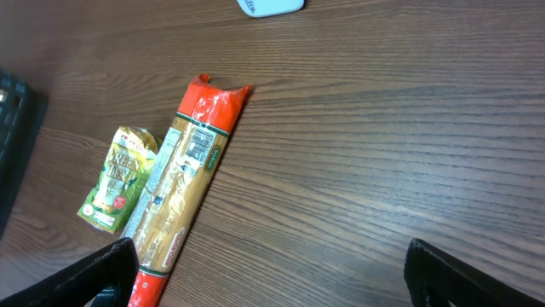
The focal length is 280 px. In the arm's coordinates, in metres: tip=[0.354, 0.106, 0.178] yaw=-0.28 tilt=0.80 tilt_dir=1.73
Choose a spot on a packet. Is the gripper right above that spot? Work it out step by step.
Packet: at (106, 208)
Where the gripper would land: (349, 240)
Error right in the picture ≈ -0.287 m
Error up in the picture ≈ 0.032 m
Picture right, in the arm's axes = (cos(yaw), sin(yaw)) = (cos(-0.28), sin(-0.28)) = (0.961, -0.276)
Picture up, in the arm's axes = (-sin(yaw), cos(yaw)) = (0.276, 0.961)
Move = error right · picture right + error up · picture up = -0.287 · (0.961, -0.276) + 0.032 · (0.276, 0.961) = (-0.267, 0.110) m
New position = tip + move = (0.354, 0.106) + (-0.267, 0.110) = (0.087, 0.216) m
Length of the move = √((-0.267)² + 0.110²) = 0.289 m
Lined up (within 0.02 m)? 0.289 ≥ 0.02, so no
